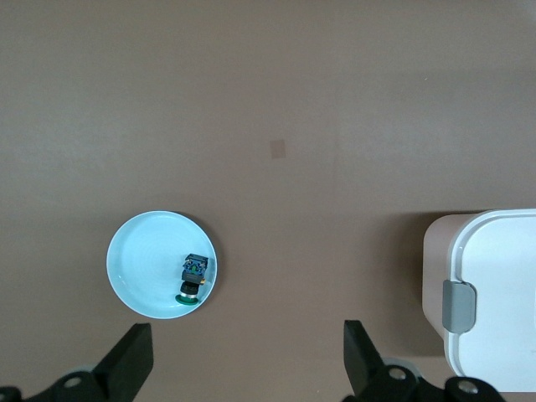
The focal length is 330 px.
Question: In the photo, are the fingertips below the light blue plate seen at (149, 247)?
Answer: yes

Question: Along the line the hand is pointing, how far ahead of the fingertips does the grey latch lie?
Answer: 0.226 meters

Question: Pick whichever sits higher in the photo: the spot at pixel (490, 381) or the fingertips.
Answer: the fingertips

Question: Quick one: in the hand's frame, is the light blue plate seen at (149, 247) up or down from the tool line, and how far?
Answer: down 0.044 meters

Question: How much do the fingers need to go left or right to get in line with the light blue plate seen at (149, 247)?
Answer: left 0.196 meters

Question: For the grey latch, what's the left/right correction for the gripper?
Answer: right 0.241 meters

